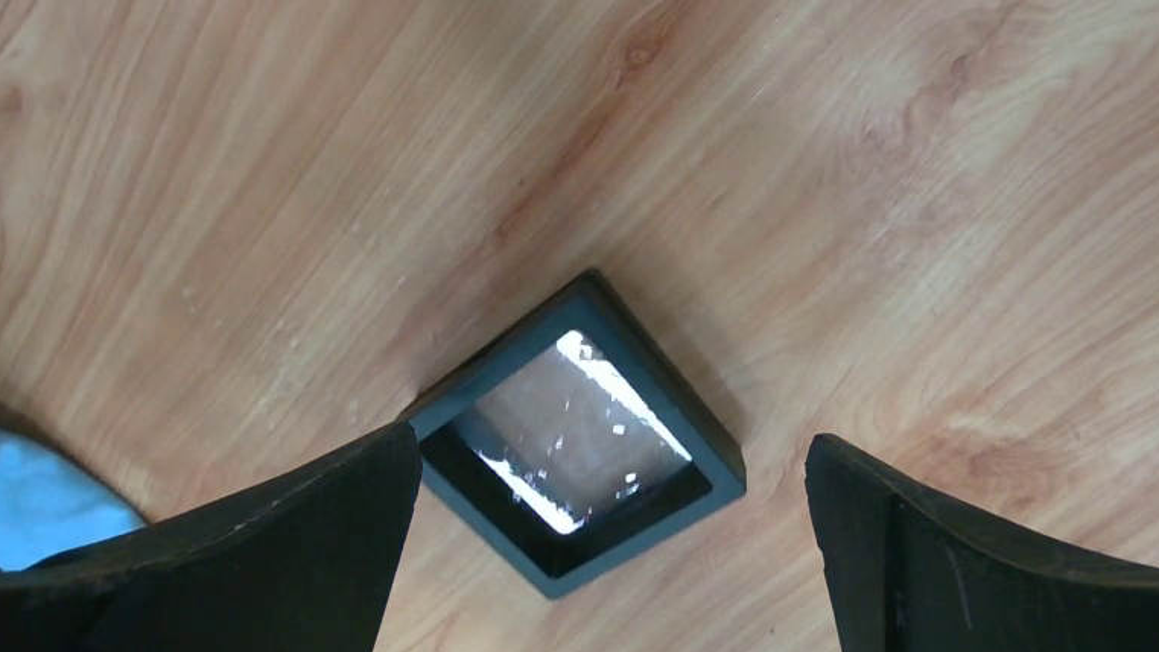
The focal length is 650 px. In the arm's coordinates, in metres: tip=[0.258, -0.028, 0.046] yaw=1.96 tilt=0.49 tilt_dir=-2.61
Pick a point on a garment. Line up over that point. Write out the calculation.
Garment: pixel (61, 512)
Spot straight below the gripper: (620, 393)
Gap right in the picture ≈ -0.176 m
Gap up in the picture ≈ -0.046 m
Picture right, in the arm's axes = (cos(yaw), sin(yaw)) = (cos(1.96), sin(1.96)) = (-0.379, 0.925)
Picture up, in the arm's axes = (-sin(yaw), cos(yaw)) = (-0.925, -0.379)
Move = gap right × picture right + gap up × picture up = -0.176 × (-0.379, 0.925) + (-0.046) × (-0.925, -0.379) = (0.109, -0.145) m
Target = tip + move = (0.258, -0.028) + (0.109, -0.145) = (0.367, -0.173) m
Length of the move = √(0.109² + (-0.145)²) = 0.181 m
Lined up to begin with (within 0.02 m)? 0.181 ≥ 0.02, so no
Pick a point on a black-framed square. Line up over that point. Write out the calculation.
Black-framed square: pixel (577, 479)
Spot straight below the gripper: (620, 393)
Gap right in the picture ≈ -0.013 m
Gap up in the picture ≈ -0.028 m
Picture right, in the arm's axes = (cos(yaw), sin(yaw)) = (cos(1.96), sin(1.96)) = (-0.379, 0.925)
Picture up, in the arm's axes = (-sin(yaw), cos(yaw)) = (-0.925, -0.379)
Move = gap right × picture right + gap up × picture up = -0.013 × (-0.379, 0.925) + (-0.028) × (-0.925, -0.379) = (0.031, -0.001) m
Target = tip + move = (0.258, -0.028) + (0.031, -0.001) = (0.289, -0.029) m
Length of the move = √(0.031² + (-0.001)²) = 0.031 m
Lined up to begin with (within 0.02 m)? 0.031 ≥ 0.02, so no
